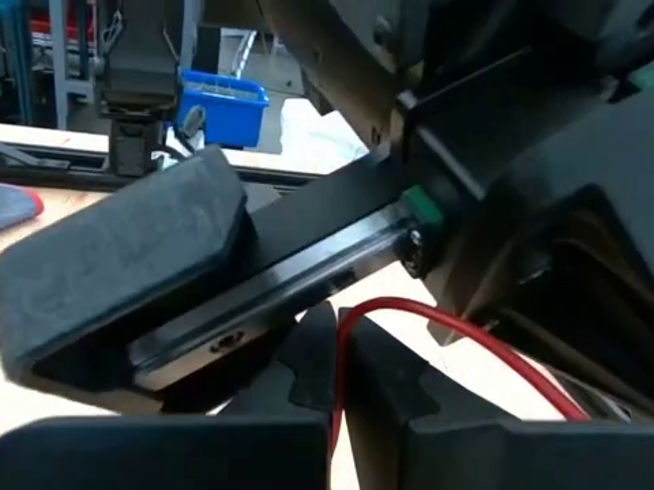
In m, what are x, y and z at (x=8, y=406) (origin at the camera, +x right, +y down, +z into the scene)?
(-0.182, 0.093, 0.237)

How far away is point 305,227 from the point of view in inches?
2.87

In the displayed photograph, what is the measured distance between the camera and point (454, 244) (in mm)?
67

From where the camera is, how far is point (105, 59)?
397mm

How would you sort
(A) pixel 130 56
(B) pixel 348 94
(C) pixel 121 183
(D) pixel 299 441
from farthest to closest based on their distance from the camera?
(C) pixel 121 183
(A) pixel 130 56
(B) pixel 348 94
(D) pixel 299 441

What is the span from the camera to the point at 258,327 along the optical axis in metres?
0.071

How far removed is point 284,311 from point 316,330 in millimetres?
19

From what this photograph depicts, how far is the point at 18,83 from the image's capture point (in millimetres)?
1953

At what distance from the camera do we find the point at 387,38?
7.3cm

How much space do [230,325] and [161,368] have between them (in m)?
0.012

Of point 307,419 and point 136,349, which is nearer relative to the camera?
point 307,419

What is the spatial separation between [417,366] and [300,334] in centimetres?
2.3

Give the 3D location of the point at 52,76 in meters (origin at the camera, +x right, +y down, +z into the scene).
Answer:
(-1.357, -0.832, 2.070)

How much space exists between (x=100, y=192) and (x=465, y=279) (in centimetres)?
48.5

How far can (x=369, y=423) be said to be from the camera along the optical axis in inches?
3.01

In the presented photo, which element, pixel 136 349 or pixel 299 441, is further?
pixel 136 349

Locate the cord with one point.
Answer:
(341,357)

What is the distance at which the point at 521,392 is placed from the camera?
0.353 meters
